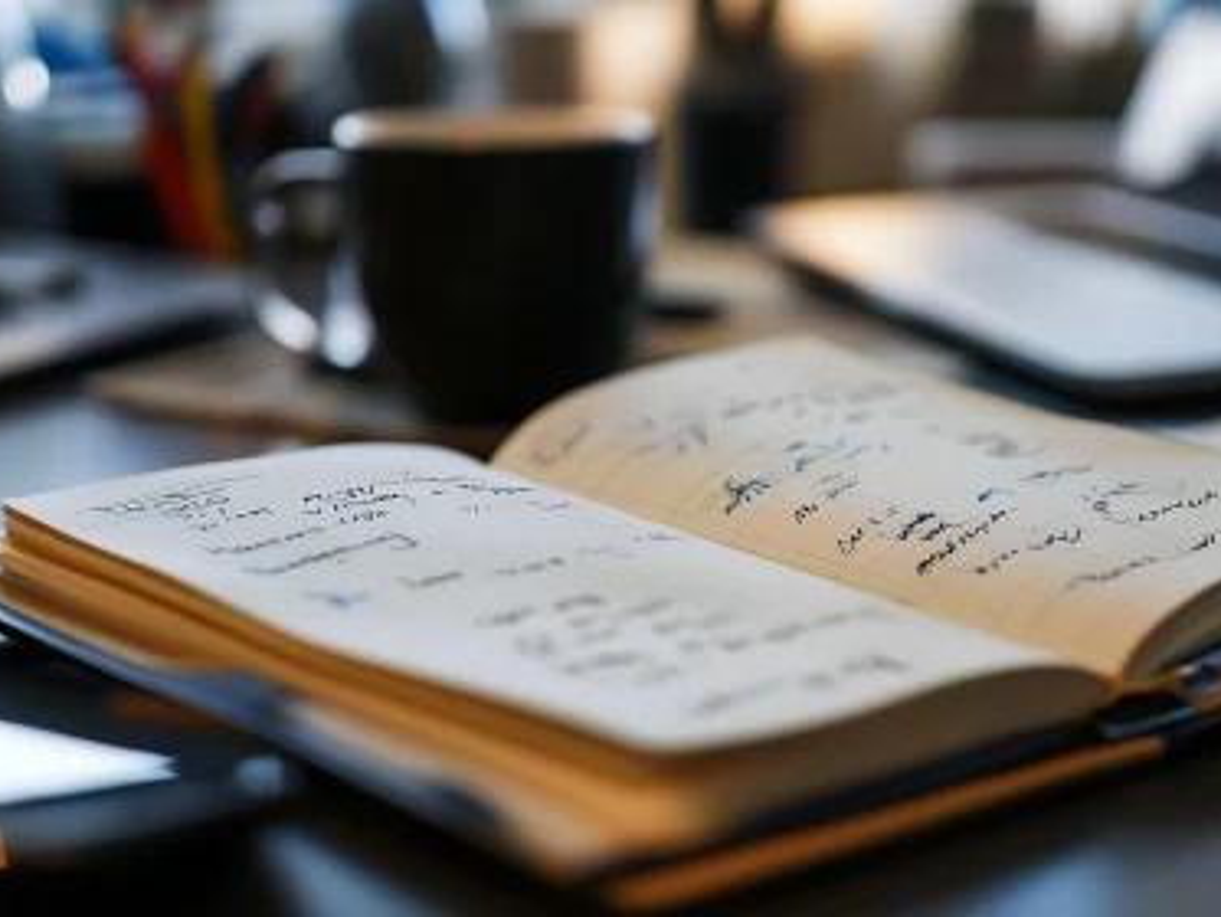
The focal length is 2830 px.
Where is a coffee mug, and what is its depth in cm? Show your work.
Position in the image: (463, 250)
Endpoints: (260, 260), (653, 237)
Size in pixels = √((653 - 260)² + (260 - 237)²) = 394 px
Actual size ≈ 11.2 cm
Depth = focal length × actual size / size in pixels = 2830 × 11.2 / 394 = 80.4 cm
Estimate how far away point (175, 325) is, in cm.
95.9
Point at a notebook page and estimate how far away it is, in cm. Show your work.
Position in the image: (522, 594)
Endpoints: (11, 505), (1052, 663)
Size in pixels = √((1052 - 11)² + (663 - 505)²) = 1053 px
Actual size ≈ 22.1 cm
Depth = focal length × actual size / size in pixels = 2830 × 22.1 / 1053 = 59.4 cm
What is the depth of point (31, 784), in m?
0.563
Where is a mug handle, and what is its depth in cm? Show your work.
Position in the image: (306, 260)
Endpoints: (286, 152), (332, 368)
Size in pixels = √((332 - 286)² + (368 - 152)²) = 221 px
Actual size ≈ 7.0 cm
Depth = focal length × actual size / size in pixels = 2830 × 7.0 / 221 = 89.6 cm
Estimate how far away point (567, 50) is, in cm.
128.7
